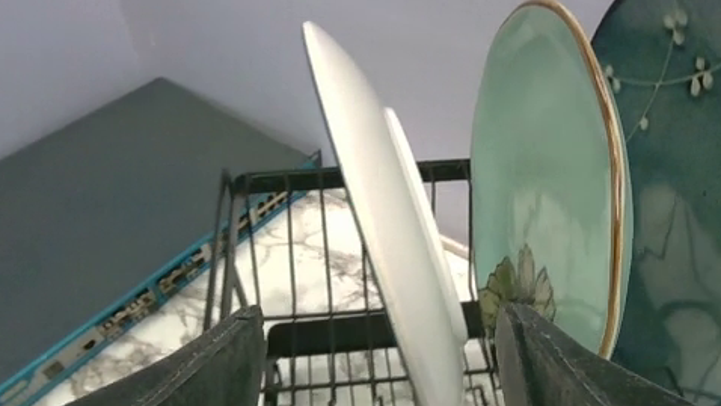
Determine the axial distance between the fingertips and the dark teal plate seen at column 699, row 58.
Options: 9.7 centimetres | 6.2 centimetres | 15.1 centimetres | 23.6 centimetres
15.1 centimetres
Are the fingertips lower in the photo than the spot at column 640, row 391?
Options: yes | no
no
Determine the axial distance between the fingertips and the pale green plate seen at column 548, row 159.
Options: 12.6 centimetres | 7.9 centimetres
12.6 centimetres
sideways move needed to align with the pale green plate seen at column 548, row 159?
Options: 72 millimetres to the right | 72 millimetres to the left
72 millimetres to the right
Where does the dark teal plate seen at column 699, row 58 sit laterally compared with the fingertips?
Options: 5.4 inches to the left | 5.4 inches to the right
5.4 inches to the right
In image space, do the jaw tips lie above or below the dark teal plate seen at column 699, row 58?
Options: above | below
below
